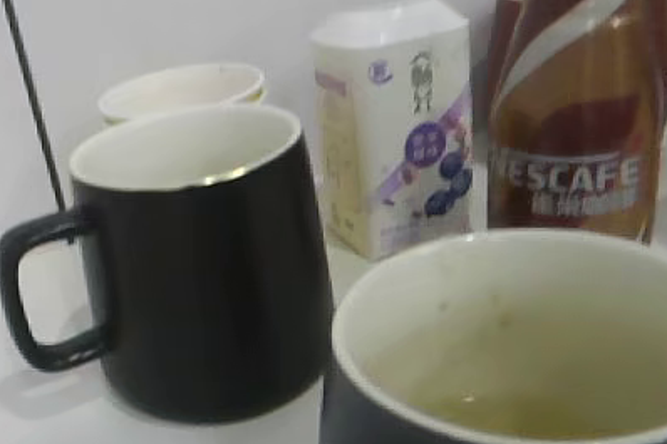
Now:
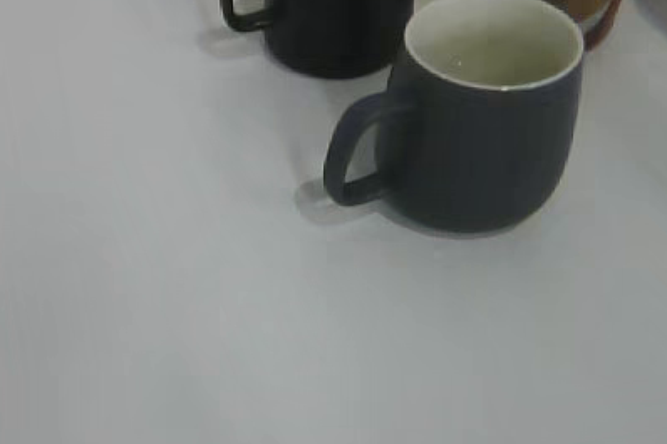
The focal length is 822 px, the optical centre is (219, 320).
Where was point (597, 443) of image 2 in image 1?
out of view
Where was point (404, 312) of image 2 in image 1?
out of view
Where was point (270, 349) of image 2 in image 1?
out of view
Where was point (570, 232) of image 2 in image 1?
out of view
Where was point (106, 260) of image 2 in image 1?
out of view
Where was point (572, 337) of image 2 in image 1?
out of view
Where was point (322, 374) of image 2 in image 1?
out of view
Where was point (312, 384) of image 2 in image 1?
out of view
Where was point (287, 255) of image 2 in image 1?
out of view
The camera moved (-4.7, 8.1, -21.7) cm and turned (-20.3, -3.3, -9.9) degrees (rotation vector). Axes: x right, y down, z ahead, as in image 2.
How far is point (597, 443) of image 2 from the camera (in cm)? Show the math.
In image 1: out of view, so can't triangulate
Depth by eye ≈ 32.0 cm
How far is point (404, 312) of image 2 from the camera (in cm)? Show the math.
In image 1: out of view, so can't triangulate
Depth by eye ≈ 36.9 cm
